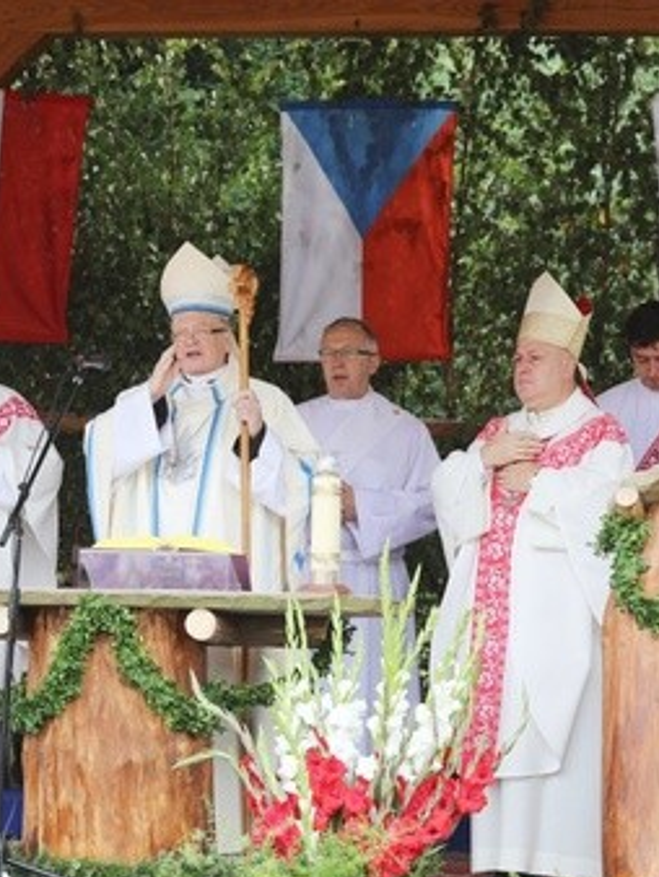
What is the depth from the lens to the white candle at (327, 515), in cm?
940.6
